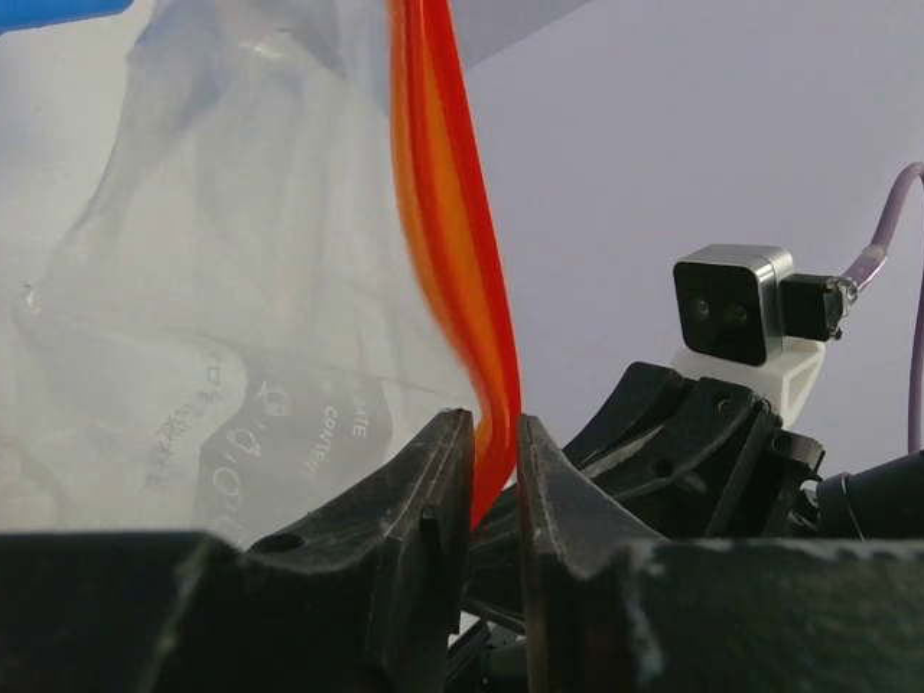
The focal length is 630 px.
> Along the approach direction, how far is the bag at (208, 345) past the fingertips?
Approximately 18.8 cm.
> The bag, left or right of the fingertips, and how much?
20.4 cm to the left.
